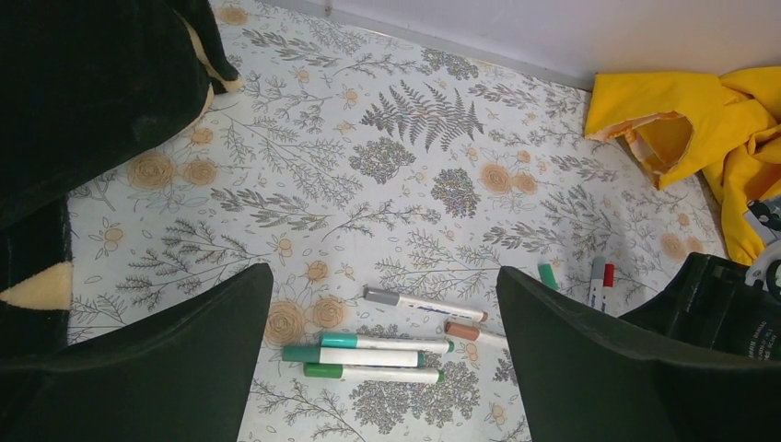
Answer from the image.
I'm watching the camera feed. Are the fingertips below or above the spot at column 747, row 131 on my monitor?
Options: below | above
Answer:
below
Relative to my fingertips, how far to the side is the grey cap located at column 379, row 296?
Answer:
1.0 centimetres to the left
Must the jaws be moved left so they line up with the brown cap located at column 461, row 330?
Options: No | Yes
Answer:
No
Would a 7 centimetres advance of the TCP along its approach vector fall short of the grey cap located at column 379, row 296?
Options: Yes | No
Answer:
Yes
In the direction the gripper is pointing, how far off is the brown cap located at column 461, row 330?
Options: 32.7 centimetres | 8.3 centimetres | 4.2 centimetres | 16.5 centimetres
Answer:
8.3 centimetres
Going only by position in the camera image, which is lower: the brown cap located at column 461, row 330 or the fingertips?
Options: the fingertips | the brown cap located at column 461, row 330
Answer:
the brown cap located at column 461, row 330
